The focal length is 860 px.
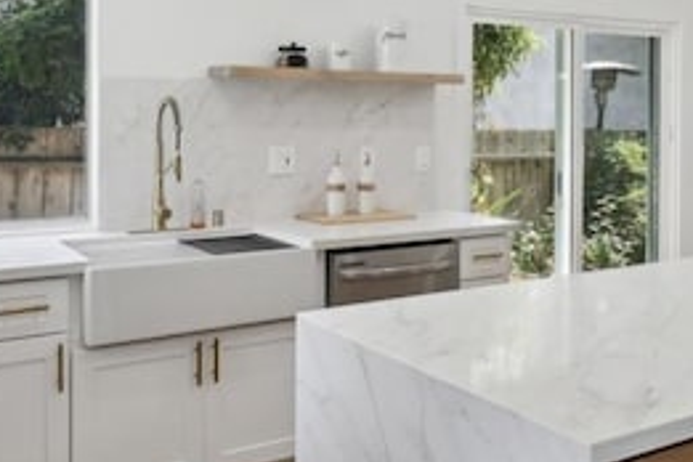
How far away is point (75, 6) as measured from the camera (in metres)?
3.38

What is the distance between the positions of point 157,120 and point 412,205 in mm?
1357

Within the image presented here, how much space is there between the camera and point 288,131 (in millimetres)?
3788

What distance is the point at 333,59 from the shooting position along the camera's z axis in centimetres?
377

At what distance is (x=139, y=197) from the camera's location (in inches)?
136

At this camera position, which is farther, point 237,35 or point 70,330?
point 237,35

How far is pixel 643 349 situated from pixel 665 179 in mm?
3784

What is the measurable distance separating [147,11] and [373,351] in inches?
87.5

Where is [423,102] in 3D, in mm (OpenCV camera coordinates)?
(375, -638, 4176)

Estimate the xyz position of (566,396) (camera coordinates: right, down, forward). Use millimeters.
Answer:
(350, 257, 1431)

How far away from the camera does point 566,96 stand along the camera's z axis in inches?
192

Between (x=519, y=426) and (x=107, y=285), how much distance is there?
173cm

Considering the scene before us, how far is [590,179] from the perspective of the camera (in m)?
5.02

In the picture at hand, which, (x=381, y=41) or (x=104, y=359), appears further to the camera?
(x=381, y=41)

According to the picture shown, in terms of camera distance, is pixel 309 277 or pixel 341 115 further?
pixel 341 115

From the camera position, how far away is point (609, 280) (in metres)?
2.33

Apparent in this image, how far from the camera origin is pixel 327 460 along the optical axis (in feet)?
5.92

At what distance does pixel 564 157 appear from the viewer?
4.91m

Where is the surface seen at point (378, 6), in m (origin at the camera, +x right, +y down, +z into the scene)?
(0.15, -1.08, 4.02)

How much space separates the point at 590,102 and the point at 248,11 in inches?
90.0

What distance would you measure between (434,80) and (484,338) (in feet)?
7.73
